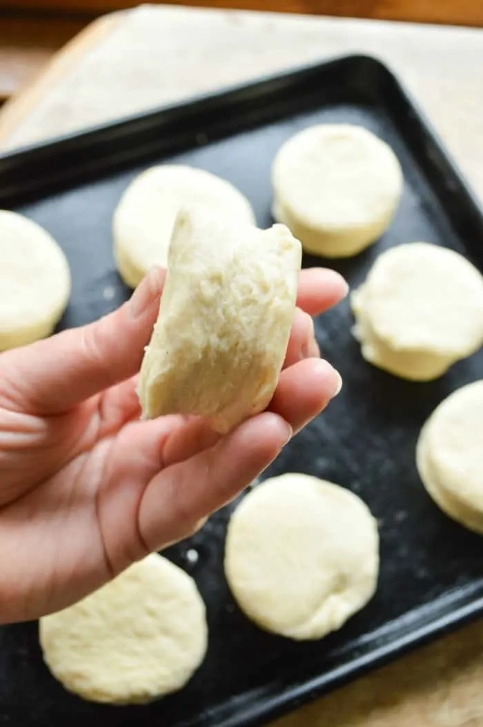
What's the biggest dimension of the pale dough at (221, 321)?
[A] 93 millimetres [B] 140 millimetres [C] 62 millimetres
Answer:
C
